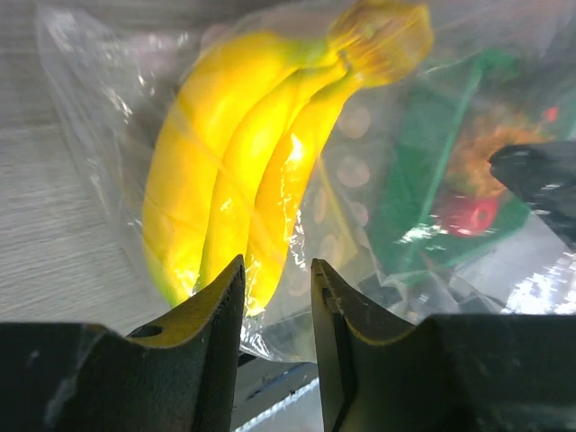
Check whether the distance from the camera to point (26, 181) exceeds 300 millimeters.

no

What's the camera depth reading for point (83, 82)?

178 millimeters

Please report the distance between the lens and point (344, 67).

207 millimeters

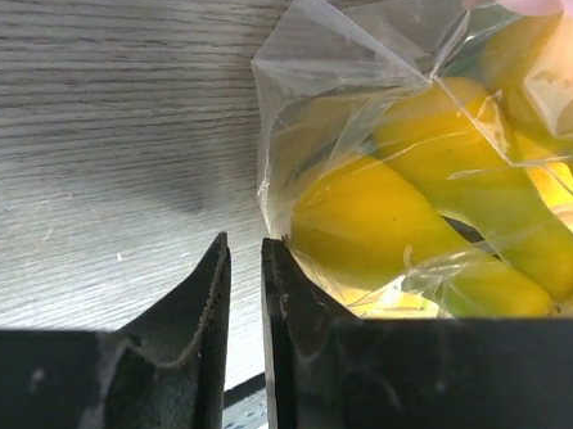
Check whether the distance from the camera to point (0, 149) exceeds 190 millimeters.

no

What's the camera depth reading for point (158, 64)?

96 millimeters

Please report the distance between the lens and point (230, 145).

131 millimeters

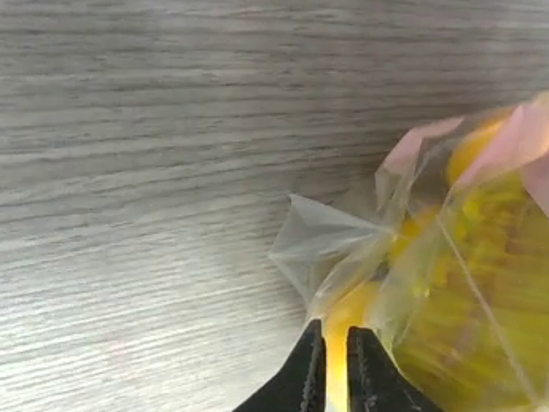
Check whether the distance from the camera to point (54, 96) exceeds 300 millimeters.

no

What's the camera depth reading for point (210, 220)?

164 millimeters

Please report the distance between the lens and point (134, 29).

131 millimeters

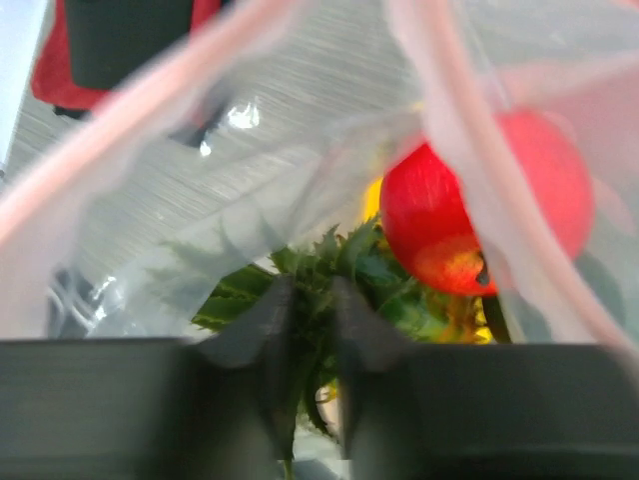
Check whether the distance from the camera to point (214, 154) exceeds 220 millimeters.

yes

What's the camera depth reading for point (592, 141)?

260 millimeters

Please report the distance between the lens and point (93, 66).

363 millimeters

